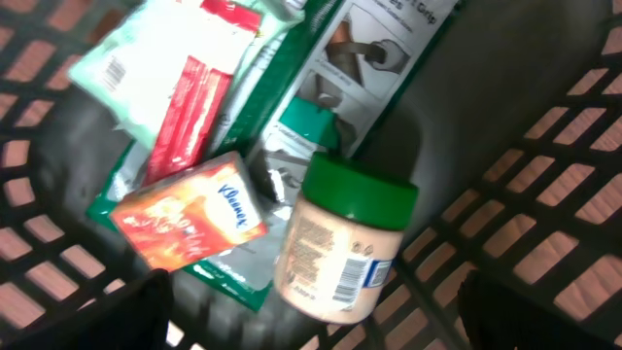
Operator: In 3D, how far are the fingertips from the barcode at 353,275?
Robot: 2.8 inches
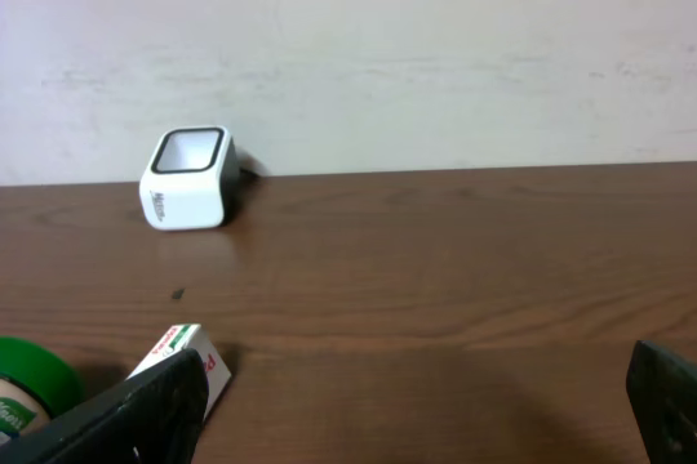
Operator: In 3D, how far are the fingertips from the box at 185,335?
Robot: 8.8 inches
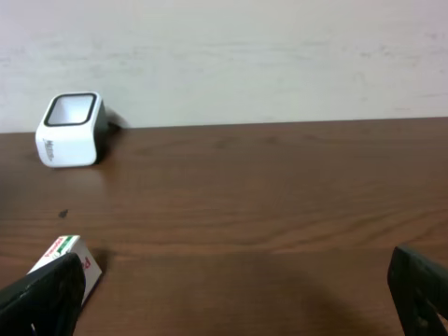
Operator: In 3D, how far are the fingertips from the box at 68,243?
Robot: 8.8 inches
